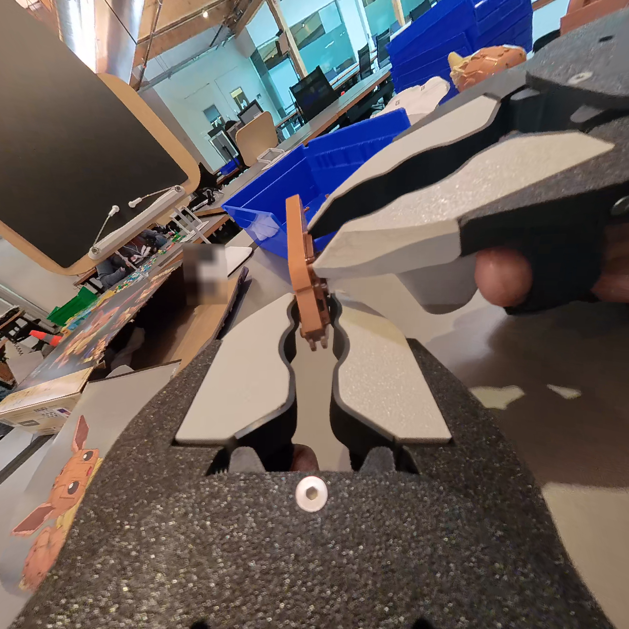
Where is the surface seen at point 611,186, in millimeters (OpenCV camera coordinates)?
(71, -31, 63)

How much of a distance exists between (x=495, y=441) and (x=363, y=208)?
10.1 centimetres

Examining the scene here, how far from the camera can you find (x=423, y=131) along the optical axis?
0.116 m

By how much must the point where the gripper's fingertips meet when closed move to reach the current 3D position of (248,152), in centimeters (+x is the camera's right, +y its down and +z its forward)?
(-46.7, -113.3, 171.6)

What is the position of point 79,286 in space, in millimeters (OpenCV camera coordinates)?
(-3093, -369, 3473)

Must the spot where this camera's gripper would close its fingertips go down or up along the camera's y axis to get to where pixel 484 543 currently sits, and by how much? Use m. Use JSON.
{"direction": "down", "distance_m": 0.047}

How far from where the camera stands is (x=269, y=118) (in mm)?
1878

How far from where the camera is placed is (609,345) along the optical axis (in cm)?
14.6

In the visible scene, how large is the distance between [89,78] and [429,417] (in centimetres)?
74.1

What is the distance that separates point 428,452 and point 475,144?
0.112 meters

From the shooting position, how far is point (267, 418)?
0.068 m

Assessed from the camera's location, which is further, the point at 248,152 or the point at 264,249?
the point at 248,152

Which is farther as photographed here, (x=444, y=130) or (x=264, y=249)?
(x=264, y=249)

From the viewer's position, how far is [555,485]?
12.0 cm

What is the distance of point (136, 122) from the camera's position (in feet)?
1.646

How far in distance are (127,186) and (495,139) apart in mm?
606

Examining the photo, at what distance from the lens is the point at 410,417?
68 mm

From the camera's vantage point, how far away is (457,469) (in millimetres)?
57

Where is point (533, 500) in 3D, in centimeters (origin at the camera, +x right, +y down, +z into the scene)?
(4.3, 3.7, 5.2)

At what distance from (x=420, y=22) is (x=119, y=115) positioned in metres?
0.764

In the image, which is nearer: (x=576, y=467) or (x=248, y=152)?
(x=576, y=467)

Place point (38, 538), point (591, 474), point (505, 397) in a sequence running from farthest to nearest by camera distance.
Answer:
point (38, 538)
point (505, 397)
point (591, 474)

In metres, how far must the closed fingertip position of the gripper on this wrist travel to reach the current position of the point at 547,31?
1.294

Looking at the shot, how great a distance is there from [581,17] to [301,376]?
0.367 meters

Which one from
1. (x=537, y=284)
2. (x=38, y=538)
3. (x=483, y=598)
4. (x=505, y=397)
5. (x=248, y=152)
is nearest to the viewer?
(x=483, y=598)

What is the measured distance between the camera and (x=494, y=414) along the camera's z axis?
0.150m

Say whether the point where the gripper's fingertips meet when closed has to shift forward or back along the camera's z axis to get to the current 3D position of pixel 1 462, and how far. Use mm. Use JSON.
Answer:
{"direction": "forward", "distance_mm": 301}
